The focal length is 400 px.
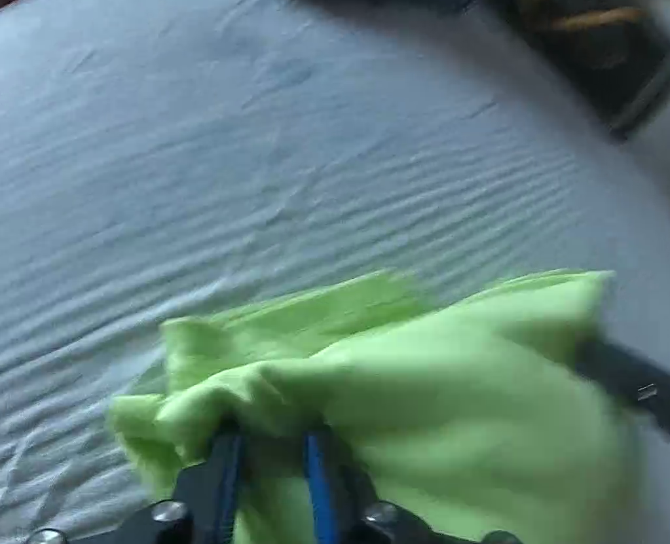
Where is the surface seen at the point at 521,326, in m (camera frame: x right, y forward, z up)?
(0.078, 0.153, -0.020)

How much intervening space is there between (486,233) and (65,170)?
0.221 meters

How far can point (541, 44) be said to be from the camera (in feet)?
1.478

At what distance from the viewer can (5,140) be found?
0.505 feet

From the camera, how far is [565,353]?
0.515 feet

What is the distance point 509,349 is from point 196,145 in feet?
0.553

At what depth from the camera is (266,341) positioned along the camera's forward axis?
0.140 meters

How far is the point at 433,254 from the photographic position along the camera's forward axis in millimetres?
193

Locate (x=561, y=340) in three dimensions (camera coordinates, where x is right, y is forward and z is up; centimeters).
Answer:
(10.2, 15.6, -2.6)

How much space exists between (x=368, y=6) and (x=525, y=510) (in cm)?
43.7

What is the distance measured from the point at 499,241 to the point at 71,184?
22.3cm

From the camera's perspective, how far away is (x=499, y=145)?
0.281 meters

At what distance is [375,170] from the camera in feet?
0.697

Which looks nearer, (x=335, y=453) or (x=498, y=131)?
(x=335, y=453)

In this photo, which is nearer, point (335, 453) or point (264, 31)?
point (335, 453)

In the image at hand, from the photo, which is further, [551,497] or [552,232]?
[552,232]

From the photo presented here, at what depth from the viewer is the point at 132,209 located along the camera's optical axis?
155mm
